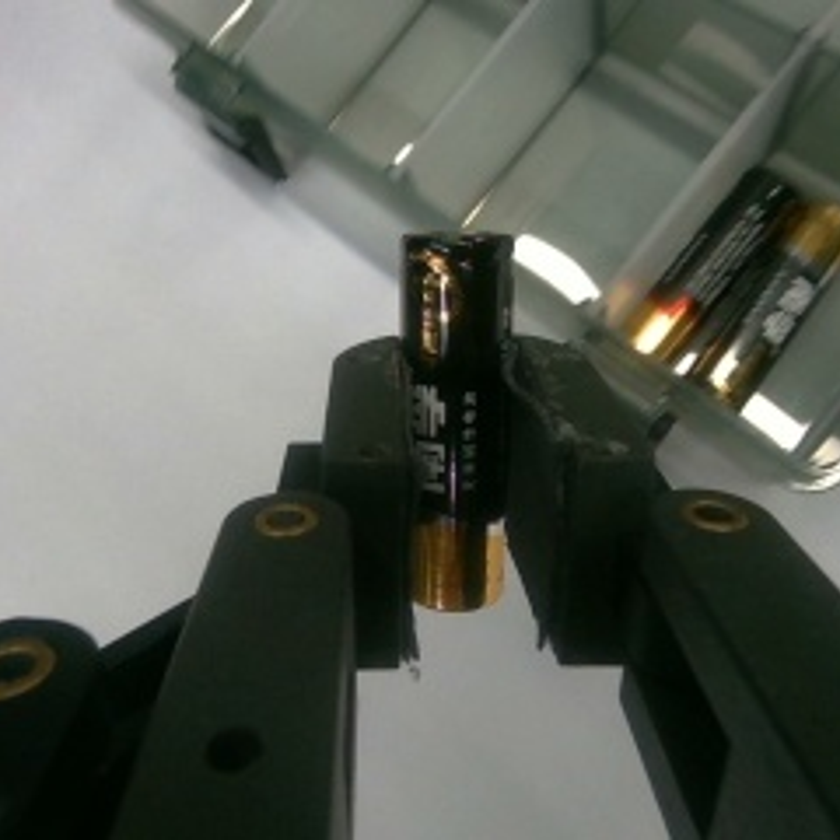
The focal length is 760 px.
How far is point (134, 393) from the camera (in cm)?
20.7
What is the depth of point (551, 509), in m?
0.08
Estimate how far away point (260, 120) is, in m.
0.18
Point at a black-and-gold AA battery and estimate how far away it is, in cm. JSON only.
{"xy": [456, 264], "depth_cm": 8.2}
